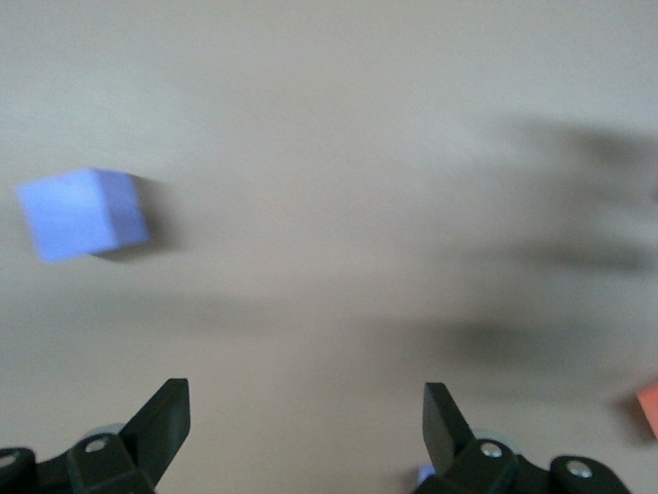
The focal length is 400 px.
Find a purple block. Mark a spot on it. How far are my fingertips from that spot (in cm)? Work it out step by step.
Where the fingertips would meet: at (307, 402), depth ≈ 16.4 cm
Purple block: at (83, 211), depth ≈ 29.7 cm
Ahead = object depth − fingertip depth = 29.7 − 16.4 = 13.3 cm
Right of the fingertips ≈ -17.6 cm
Down from the fingertips ≈ -9.2 cm
Straight-line distance = √(ahead² + right² + down²) = √(13.3² + (-17.6)² + (-9.2)²) = 23.9 cm
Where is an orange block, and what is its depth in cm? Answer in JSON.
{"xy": [643, 395], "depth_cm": 40.1}
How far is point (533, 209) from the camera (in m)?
0.370
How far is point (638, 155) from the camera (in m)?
0.366
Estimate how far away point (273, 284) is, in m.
0.370
